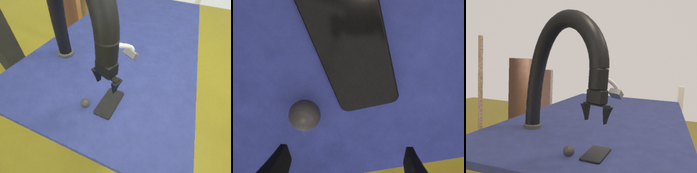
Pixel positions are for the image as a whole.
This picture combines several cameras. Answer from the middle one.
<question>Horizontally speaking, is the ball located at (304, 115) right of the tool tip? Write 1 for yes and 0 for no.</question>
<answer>0</answer>
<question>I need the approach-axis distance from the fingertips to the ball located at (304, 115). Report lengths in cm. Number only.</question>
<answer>9.1</answer>
